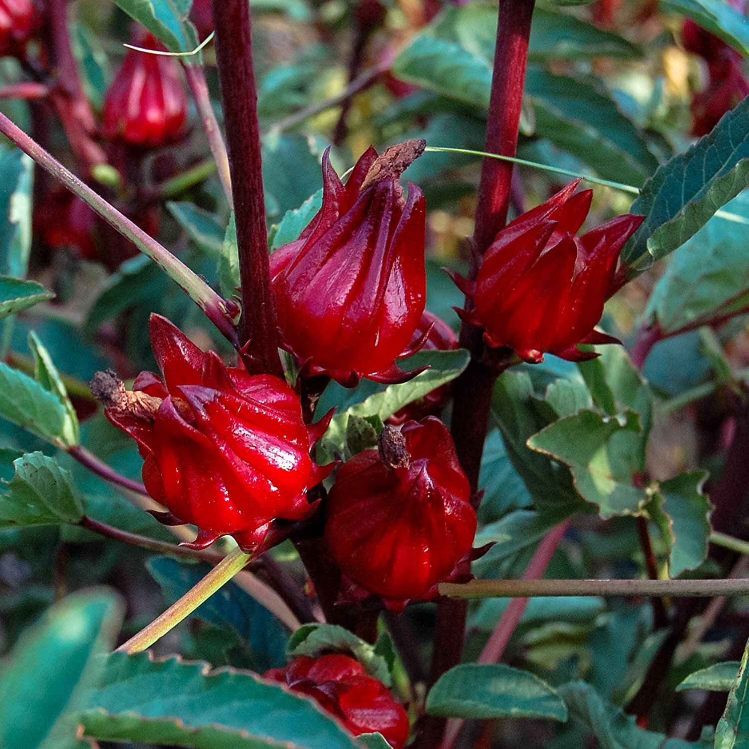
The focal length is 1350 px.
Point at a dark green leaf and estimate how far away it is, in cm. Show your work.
Position in the image: (227, 610)
Edge pixels: (151, 560), (285, 654)
Size in pixels = √((285 - 151)² + (654 - 560)²) = 164 px
Physical size ≈ 4.6 cm
Depth = focal length × physical size / size in pixels = 1350 × 4.6 / 164 = 37.9 cm
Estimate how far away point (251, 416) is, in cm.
25.6
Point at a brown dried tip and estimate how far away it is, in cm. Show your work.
Position in the image: (122, 396)
Edge pixels: (91, 380), (155, 413)
Size in pixels = √((155 - 91)² + (413 - 380)²) = 72 px
Physical size ≈ 1.4 cm
Depth = focal length × physical size / size in pixels = 1350 × 1.4 / 72 = 26.2 cm
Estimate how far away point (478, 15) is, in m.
0.513
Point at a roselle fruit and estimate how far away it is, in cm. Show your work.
Position in the image: (356, 273)
Edge pixels: (331, 377), (387, 150)
Size in pixels = √((387 - 331)² + (377 - 150)²) = 234 px
Physical size ≈ 4.6 cm
Depth = focal length × physical size / size in pixels = 1350 × 4.6 / 234 = 26.5 cm
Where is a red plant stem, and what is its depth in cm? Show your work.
Position in the image: (209, 124)
Edge pixels: (189, 64), (230, 205)
Size in pixels = √((230 - 189)² + (205 - 64)²) = 147 px
Physical size ≈ 3.7 cm
Depth = focal length × physical size / size in pixels = 1350 × 3.7 / 147 = 34.0 cm
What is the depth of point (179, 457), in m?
0.255
